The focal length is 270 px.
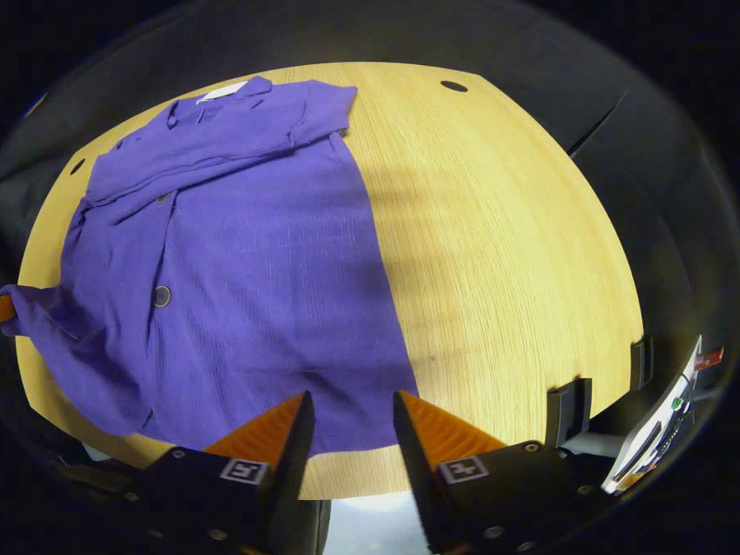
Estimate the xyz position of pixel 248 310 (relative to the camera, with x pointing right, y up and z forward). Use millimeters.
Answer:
(-90, -28, 180)

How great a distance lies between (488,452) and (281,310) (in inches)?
6.49

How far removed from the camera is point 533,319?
0.209 meters

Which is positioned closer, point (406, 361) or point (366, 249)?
point (406, 361)

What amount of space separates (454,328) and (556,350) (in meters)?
0.119

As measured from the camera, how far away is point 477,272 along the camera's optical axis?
0.217m

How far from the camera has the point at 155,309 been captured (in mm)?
171

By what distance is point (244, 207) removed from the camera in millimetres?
210

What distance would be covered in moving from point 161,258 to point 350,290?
17.6 centimetres

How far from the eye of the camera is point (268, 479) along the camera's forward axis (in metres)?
0.055

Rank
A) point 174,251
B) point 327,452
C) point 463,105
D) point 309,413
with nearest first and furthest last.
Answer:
point 309,413 → point 327,452 → point 174,251 → point 463,105

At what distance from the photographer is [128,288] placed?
0.169 meters

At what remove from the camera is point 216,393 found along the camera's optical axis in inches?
6.14

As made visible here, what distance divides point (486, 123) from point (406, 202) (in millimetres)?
254

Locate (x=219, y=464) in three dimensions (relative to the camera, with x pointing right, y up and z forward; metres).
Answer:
(-0.048, -0.069, 0.054)

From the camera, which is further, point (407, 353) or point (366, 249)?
point (366, 249)

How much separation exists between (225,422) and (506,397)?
0.752ft

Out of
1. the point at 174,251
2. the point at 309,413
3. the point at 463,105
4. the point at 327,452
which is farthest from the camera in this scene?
the point at 463,105

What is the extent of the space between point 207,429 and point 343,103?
1.405 feet

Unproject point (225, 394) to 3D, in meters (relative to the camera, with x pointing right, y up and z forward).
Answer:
(-0.106, -0.098, 0.157)

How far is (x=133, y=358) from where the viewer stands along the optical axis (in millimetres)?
151

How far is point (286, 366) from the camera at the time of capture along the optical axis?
0.170 m
